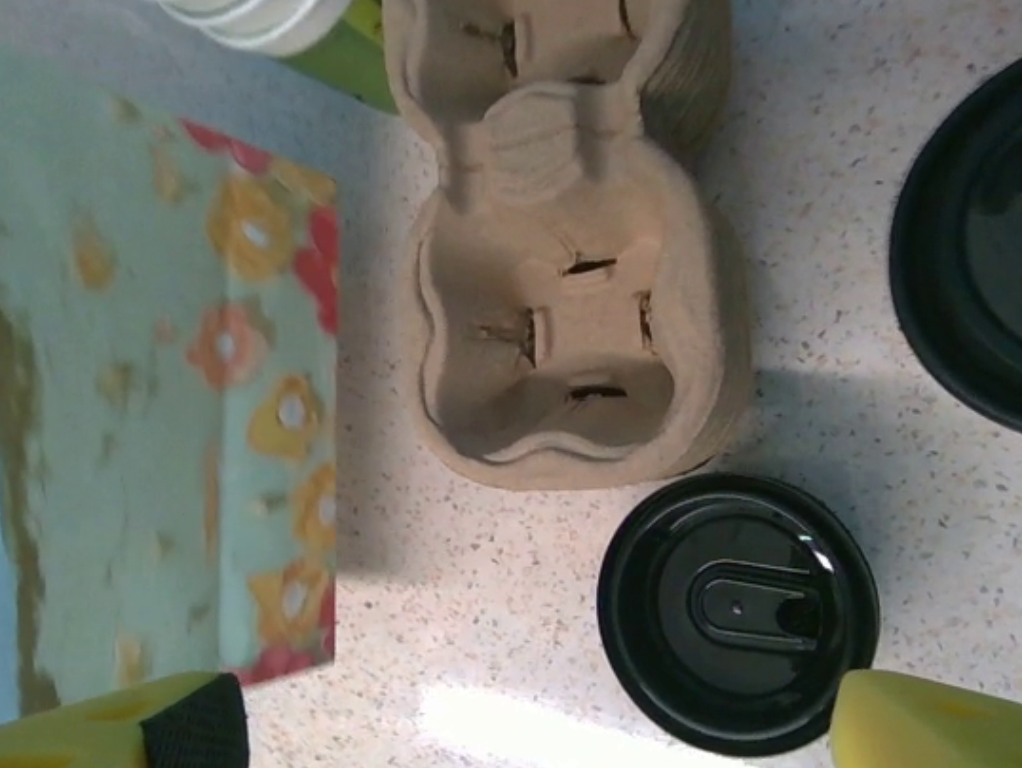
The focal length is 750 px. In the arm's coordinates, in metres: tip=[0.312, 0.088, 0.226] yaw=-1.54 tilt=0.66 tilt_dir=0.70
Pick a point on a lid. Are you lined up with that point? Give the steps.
Lid: at (736, 590)
Going straight down, the gripper lands at: (754, 552)
Offset right in the image ≈ -0.006 m
Offset up in the image ≈ -0.014 m
Image right, in the arm's axes = (cos(yaw), sin(yaw)) = (cos(-1.54), sin(-1.54)) = (0.031, -1.000)
Image up, in the arm's axes = (-sin(yaw), cos(yaw)) = (1.000, 0.031)
Move = offset right × image right + offset up × image up = -0.006 × (0.031, -1.000) + (-0.014) × (1.000, 0.031) = (-0.014, 0.006) m
Goal = tip + move = (0.312, 0.088) + (-0.014, 0.006) = (0.298, 0.094) m
Distance to move = √((-0.014)² + 0.006²) = 0.015 m
Lined up (within 0.02 m)? 0.015 < 0.02, so yes
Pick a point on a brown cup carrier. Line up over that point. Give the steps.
Brown cup carrier: at (576, 305)
Going straight down, the gripper lands at: (754, 552)
Offset right in the image ≈ -0.058 m
Offset up in the image ≈ 0.087 m
Image right, in the arm's axes = (cos(yaw), sin(yaw)) = (cos(-1.54), sin(-1.54)) = (0.031, -1.000)
Image up, in the arm's axes = (-sin(yaw), cos(yaw)) = (1.000, 0.031)
Move = offset right × image right + offset up × image up = -0.058 × (0.031, -1.000) + 0.087 × (1.000, 0.031) = (0.085, 0.061) m
Goal = tip + move = (0.312, 0.088) + (0.085, 0.061) = (0.397, 0.149) m
Distance to move = √(0.085² + 0.061²) = 0.105 m
Lined up to begin with (within 0.02 m)? 0.105 ≥ 0.02, so no
